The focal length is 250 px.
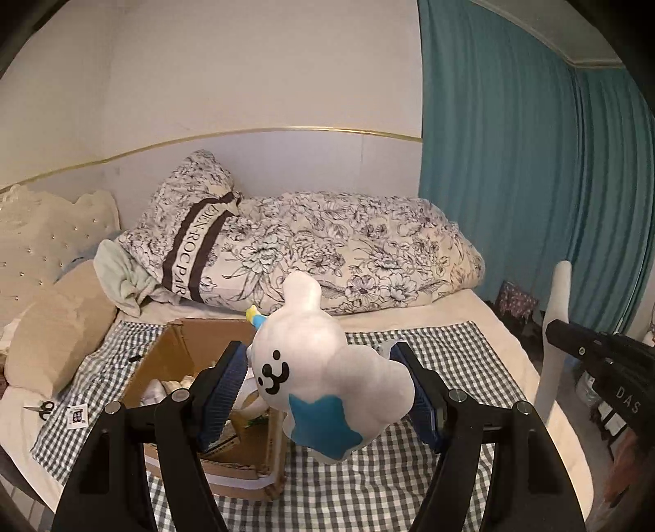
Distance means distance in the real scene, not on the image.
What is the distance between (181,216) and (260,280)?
13.03 inches

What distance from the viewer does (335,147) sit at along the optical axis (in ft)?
3.888

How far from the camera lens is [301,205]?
0.862m

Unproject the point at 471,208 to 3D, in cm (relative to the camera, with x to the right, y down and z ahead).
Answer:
(96.8, -45.6, 132.4)

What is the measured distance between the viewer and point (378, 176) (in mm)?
1245

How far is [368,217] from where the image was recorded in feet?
2.944

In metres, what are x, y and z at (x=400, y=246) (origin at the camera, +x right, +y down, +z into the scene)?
(0.270, -0.111, 0.782)

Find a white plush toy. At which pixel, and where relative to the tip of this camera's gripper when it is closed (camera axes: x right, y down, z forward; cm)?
(323, 368), offset (0.2, -0.7, -5.4)

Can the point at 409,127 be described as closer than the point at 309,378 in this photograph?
No

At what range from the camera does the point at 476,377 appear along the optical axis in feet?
1.526

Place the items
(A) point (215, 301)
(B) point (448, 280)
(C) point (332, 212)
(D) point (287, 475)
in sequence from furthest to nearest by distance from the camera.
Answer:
(C) point (332, 212) > (B) point (448, 280) > (A) point (215, 301) > (D) point (287, 475)

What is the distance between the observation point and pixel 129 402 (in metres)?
0.260

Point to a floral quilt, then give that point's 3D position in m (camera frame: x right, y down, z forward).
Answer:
(348, 249), at (0.095, -0.094, 0.761)

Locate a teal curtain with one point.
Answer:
(511, 163)

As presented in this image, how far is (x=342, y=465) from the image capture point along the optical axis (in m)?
0.327

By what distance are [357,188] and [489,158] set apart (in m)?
0.907

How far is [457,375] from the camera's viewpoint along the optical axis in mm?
487

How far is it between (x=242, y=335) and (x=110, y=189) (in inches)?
67.65

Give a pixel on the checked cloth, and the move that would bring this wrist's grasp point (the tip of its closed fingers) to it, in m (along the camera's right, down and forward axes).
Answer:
(409,462), offset (0.154, 0.268, 0.189)

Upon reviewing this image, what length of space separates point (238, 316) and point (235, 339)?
0.261 m

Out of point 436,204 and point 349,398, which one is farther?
point 436,204
